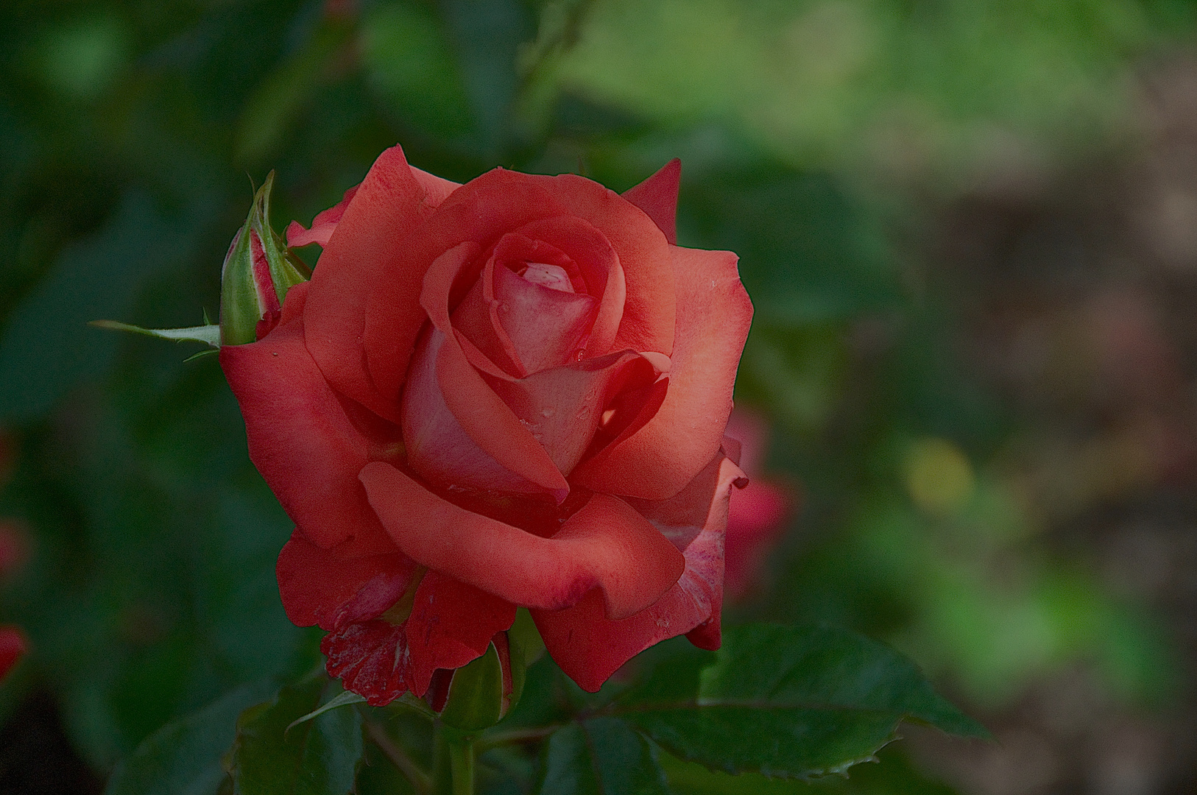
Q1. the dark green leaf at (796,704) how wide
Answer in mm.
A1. roughly 31 millimetres

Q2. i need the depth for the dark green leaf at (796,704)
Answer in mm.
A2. roughly 313 millimetres

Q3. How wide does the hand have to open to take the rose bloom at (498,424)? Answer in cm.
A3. roughly 8.8 centimetres

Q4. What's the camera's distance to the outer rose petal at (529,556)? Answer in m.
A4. roughly 0.227 metres

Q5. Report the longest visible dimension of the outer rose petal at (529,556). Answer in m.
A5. roughly 0.047 metres

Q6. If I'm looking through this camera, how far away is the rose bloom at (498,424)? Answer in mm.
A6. roughly 231 millimetres

